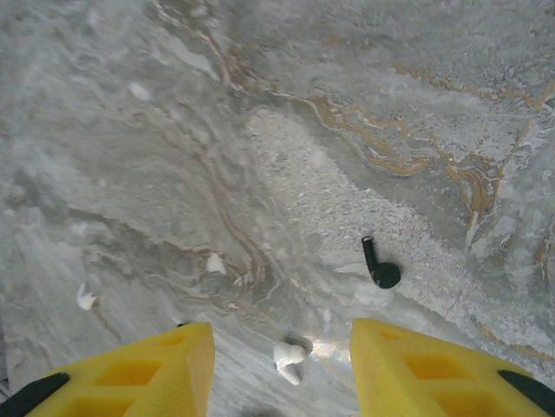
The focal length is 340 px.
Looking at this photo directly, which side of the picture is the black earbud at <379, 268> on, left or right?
right
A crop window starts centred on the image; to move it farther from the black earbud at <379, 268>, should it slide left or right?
left
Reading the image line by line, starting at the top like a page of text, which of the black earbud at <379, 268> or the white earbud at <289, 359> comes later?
the white earbud
